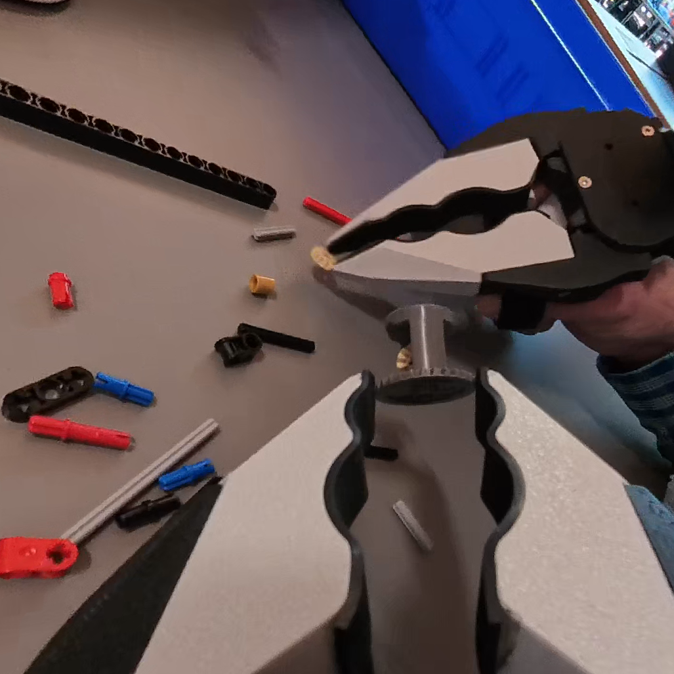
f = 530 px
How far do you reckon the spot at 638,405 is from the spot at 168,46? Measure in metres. ~0.316 meters
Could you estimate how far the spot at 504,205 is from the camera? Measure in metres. ~0.242 meters
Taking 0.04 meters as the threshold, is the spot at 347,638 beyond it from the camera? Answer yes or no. Yes
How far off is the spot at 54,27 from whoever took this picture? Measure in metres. ~0.250 meters
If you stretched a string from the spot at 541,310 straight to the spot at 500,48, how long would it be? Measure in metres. ~0.220 meters
